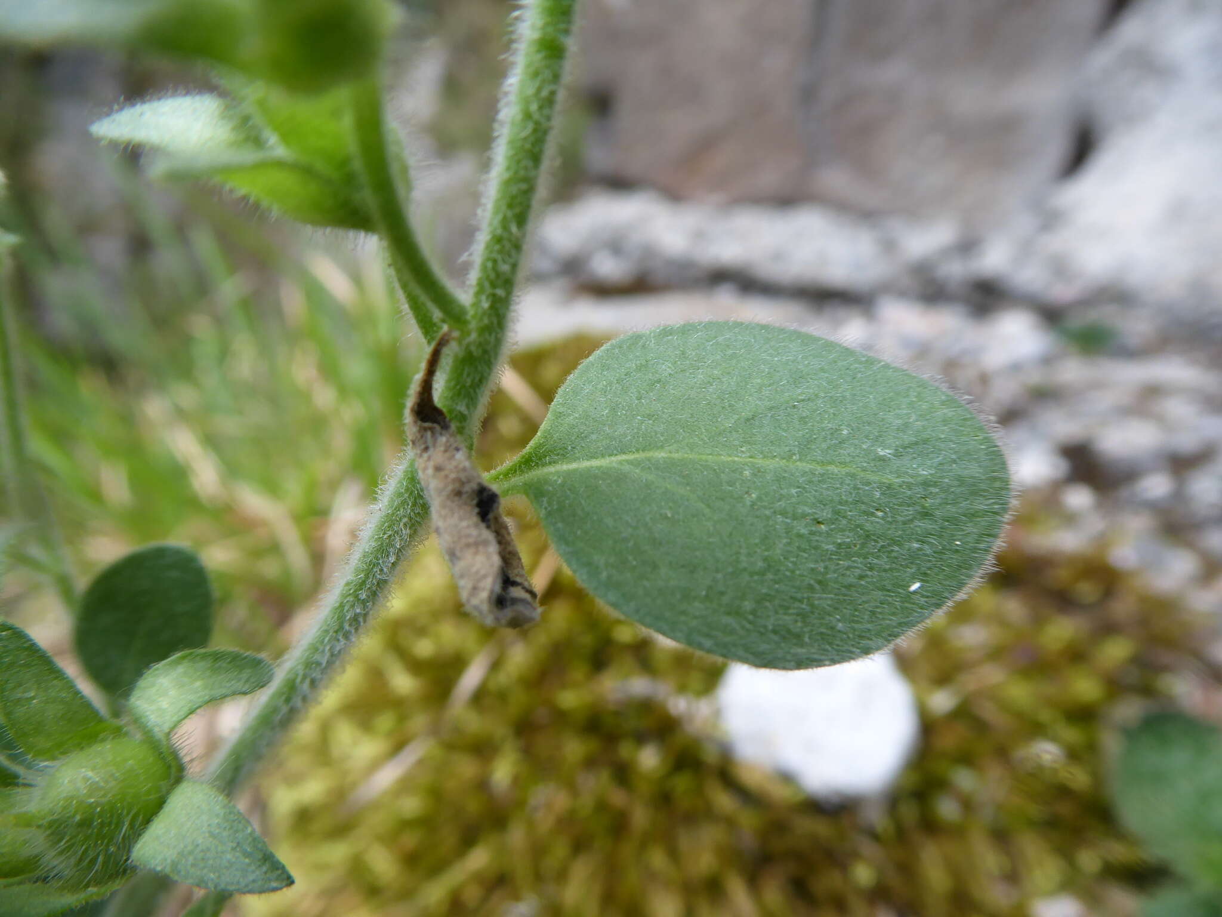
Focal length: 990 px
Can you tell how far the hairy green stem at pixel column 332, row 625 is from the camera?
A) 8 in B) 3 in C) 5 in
B) 3 in
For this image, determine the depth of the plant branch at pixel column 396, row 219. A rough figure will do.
2 in
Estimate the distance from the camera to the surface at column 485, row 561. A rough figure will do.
2 in
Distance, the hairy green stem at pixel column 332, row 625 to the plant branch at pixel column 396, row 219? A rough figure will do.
1 in
